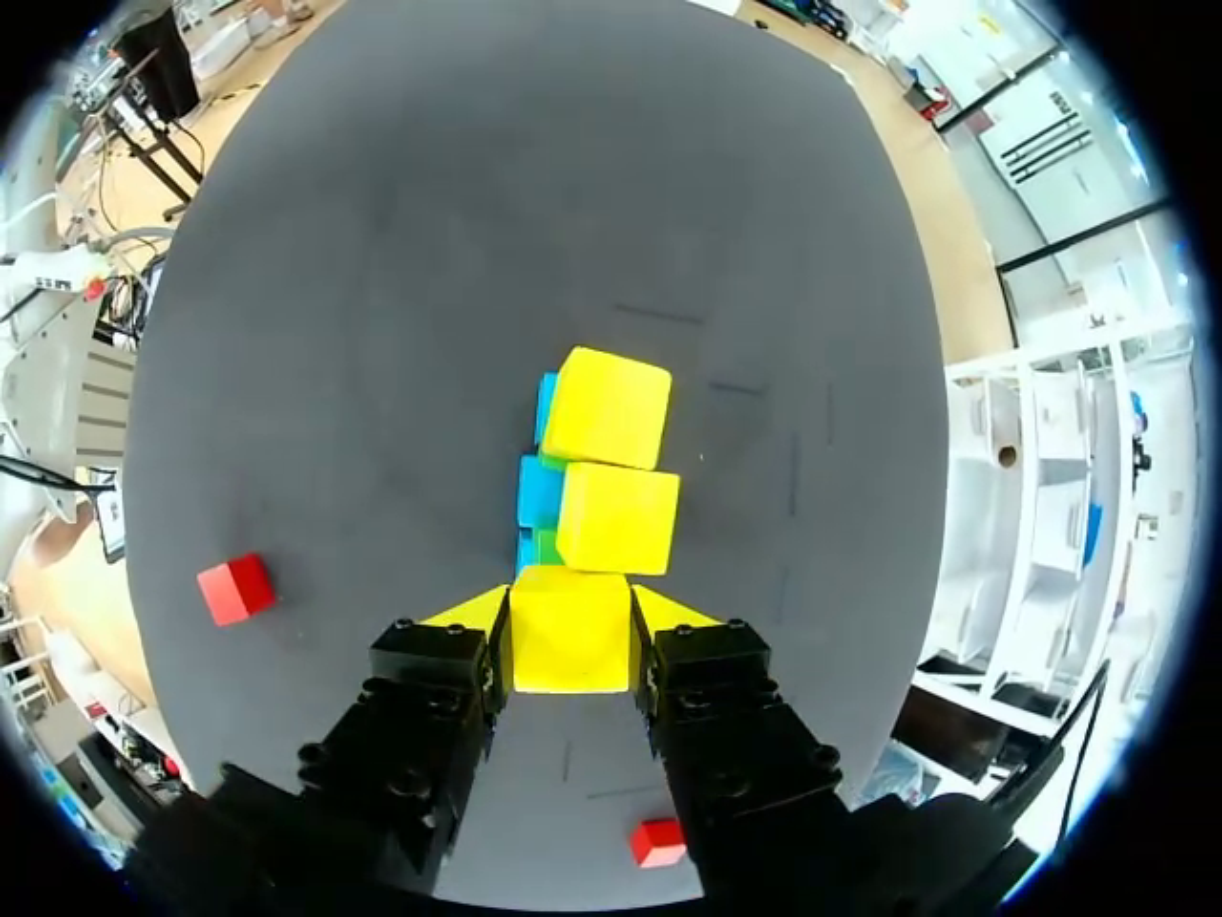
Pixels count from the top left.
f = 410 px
Tell me if the yellow cube at (608,402) is wider than 1.8 cm. Yes.
